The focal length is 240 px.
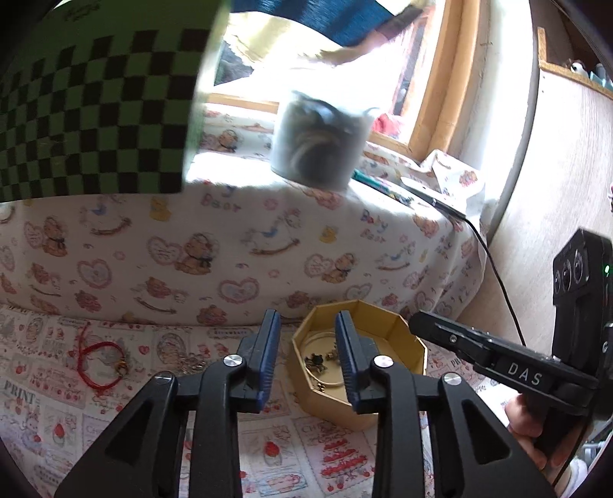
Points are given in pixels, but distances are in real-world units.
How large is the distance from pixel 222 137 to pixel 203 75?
0.432 ft

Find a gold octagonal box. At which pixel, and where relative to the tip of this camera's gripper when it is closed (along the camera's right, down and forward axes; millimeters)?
(398,336), offset (100, 52, 97)

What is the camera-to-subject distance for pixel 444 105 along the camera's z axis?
304mm

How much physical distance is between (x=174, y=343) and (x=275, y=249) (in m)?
0.13

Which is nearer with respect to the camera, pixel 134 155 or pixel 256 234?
pixel 134 155

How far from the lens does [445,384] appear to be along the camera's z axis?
58mm

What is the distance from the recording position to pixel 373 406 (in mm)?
62

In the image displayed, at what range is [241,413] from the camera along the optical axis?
0.15 meters

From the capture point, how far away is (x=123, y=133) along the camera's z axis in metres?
0.08

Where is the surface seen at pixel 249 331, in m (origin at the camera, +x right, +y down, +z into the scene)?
(-0.054, 0.075, 0.219)

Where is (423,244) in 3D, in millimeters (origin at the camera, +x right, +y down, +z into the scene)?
(132, -13, 238)

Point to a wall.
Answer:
[536, 171]

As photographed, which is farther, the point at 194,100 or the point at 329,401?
the point at 329,401

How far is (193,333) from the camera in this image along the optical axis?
197mm

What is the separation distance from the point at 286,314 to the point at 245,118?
0.21 m

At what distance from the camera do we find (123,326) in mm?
169

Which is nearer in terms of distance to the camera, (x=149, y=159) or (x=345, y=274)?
(x=149, y=159)

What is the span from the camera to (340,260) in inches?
8.61

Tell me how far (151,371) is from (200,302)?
7.9cm

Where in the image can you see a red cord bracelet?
(100, 364)
